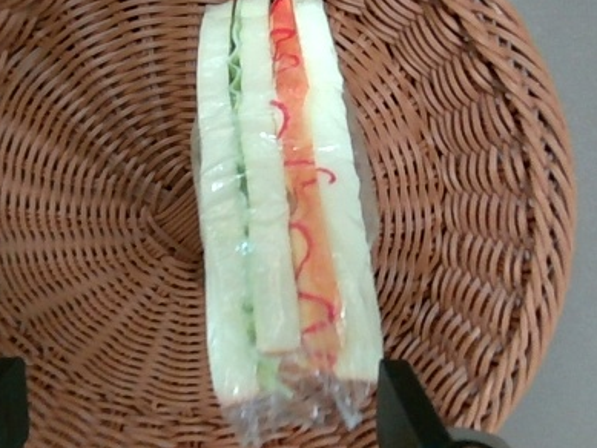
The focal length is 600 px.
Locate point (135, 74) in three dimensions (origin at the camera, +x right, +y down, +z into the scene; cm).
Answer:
(-7.2, -6.6, 25.4)

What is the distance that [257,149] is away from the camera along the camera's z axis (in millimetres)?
176

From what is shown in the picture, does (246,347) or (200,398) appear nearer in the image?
(246,347)

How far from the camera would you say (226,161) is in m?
0.18

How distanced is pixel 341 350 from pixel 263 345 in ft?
0.07

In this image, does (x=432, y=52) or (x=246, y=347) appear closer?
(x=246, y=347)

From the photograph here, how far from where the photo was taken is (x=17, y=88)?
0.26m

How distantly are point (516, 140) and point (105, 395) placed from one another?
223 millimetres

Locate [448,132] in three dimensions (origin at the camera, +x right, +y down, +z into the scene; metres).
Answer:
(0.063, -0.039, 0.255)

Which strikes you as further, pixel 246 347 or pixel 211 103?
pixel 211 103

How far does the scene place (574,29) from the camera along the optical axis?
0.26 metres

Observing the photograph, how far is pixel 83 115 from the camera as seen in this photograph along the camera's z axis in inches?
10.16

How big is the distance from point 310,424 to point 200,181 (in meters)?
0.08

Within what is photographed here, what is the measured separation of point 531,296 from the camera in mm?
235

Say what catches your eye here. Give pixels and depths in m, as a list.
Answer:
- sandwich (286, 217): 0.170 m
- wicker basket (0, 186): 0.267 m

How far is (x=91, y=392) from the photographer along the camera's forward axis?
0.29 m

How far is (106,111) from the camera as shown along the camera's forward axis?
0.845 ft

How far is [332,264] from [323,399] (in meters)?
0.04
